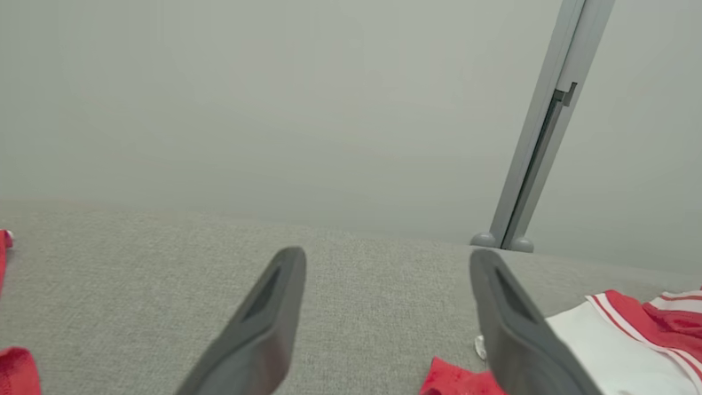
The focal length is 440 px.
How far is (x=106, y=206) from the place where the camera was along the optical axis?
42.5cm

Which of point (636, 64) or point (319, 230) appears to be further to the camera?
point (636, 64)

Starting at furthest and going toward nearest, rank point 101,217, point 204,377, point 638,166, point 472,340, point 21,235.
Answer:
point 638,166 → point 101,217 → point 21,235 → point 472,340 → point 204,377

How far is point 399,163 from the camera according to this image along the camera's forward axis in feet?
2.25

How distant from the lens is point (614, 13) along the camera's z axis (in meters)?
0.58

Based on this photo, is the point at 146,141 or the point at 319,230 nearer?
the point at 319,230

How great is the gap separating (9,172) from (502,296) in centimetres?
88.0

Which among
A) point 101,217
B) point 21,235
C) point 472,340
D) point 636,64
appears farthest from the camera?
point 636,64

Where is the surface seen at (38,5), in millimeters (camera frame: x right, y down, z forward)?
(-420, -258, 634)

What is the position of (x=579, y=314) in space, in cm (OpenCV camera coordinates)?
(16.7, 8.6, 29.6)

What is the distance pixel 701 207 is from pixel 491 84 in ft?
1.43

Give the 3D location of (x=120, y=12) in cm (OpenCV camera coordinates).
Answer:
(-30.9, -24.8, 63.0)

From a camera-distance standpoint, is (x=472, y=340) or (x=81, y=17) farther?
(x=81, y=17)

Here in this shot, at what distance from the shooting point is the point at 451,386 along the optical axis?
0.21 meters

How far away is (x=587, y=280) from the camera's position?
38.1 cm

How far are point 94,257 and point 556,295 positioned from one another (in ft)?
1.19

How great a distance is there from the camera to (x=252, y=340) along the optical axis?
77 millimetres

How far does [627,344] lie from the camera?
0.26 meters

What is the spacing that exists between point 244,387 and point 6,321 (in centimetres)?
26.8

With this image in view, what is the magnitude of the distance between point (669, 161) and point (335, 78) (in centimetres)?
54.6

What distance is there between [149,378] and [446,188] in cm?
54.6

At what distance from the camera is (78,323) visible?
26.5cm

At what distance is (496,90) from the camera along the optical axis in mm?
631
